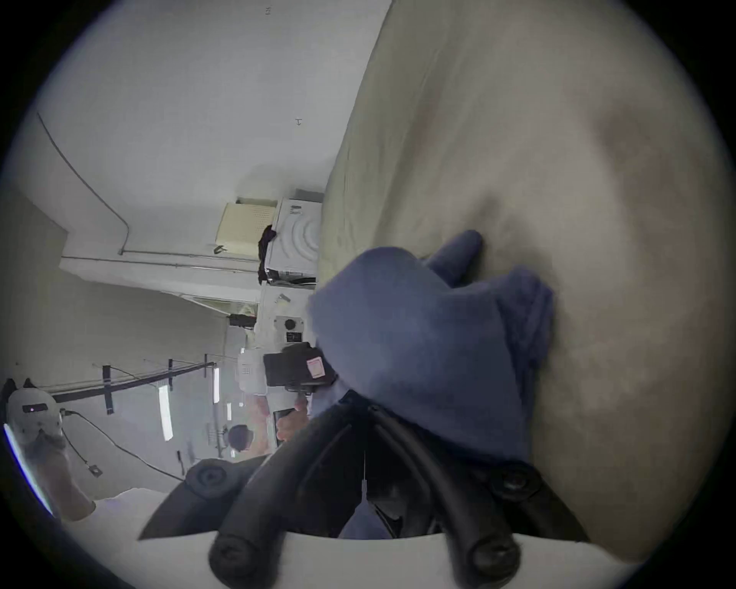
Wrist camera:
The difference in camera distance, the spot at (191,373) minus the spot at (237,268), is 0.78 m.
Along the camera's viewing axis, the spot at (195,247) is 1.89 m out.
In this image, the depth of the spot at (416,420) is roughly 0.07 m.
